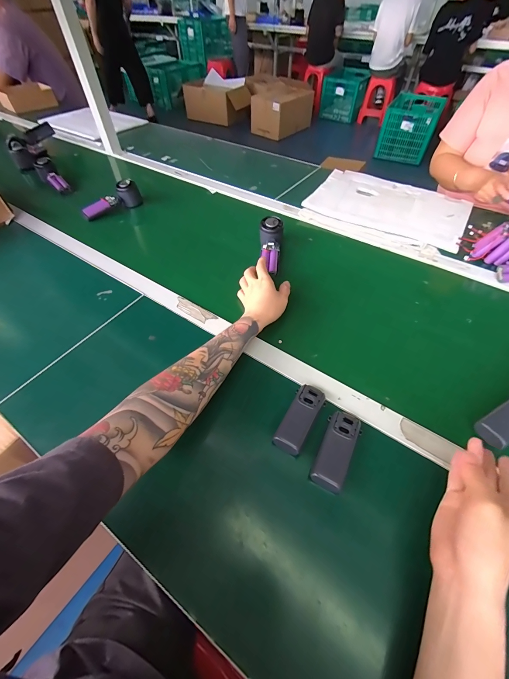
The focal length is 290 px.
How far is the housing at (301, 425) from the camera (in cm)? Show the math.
Edges: (314, 387), (283, 450)
True size ≈ 10.3 cm
Size in the image = √((314 - 283)² + (450 - 387)²) = 70 px
Distance from the camera = focal length · true size / size in the image = 290 · 10.3 / 70 = 42.7 cm
